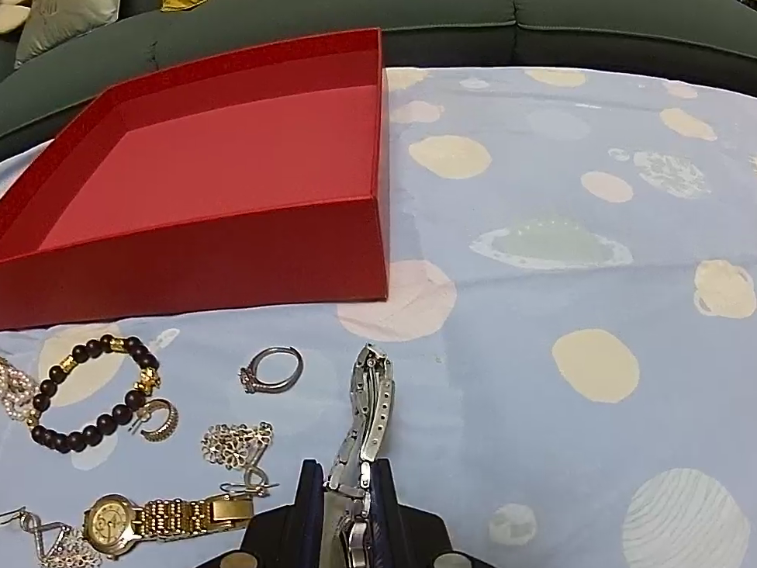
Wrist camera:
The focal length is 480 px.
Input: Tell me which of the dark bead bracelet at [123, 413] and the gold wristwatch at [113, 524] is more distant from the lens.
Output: the dark bead bracelet
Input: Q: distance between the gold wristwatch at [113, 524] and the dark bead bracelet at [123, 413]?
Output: 1.9in
